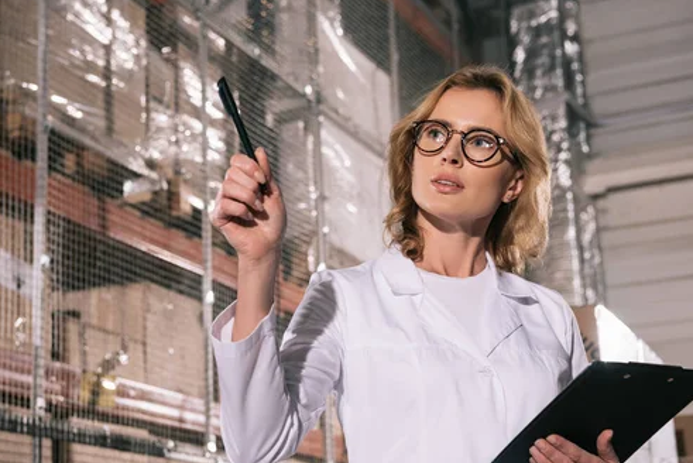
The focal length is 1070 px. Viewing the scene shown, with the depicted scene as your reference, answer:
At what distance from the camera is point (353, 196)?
224 inches

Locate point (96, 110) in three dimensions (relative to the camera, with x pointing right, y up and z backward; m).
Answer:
(-0.94, 0.45, -4.02)

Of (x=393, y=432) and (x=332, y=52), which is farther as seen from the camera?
(x=332, y=52)

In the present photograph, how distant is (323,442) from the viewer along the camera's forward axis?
509 centimetres

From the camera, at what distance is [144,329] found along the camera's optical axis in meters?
4.20

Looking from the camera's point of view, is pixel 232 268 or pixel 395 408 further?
pixel 232 268

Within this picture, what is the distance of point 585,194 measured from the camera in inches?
289

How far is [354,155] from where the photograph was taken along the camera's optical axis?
5807 millimetres

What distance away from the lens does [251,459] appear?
149 centimetres

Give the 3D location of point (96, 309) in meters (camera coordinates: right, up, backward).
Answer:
(-0.92, -0.29, -3.95)

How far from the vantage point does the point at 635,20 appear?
758 cm

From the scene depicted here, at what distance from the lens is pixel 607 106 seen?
7593mm

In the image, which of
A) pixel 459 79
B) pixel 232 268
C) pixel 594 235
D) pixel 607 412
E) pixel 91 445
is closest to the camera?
pixel 607 412

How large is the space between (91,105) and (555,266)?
391 centimetres

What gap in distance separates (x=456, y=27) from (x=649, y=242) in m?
2.00

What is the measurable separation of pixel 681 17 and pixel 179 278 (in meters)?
4.54

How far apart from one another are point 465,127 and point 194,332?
2865 millimetres

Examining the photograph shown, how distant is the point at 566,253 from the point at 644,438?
5.47 metres

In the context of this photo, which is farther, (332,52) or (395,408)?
(332,52)

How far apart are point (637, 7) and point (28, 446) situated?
18.0ft

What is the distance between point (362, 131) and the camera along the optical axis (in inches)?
231

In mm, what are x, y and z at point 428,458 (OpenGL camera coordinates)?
(116, -321, -1513)

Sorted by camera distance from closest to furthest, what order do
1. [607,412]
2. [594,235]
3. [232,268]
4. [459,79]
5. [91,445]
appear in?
[607,412], [459,79], [91,445], [232,268], [594,235]
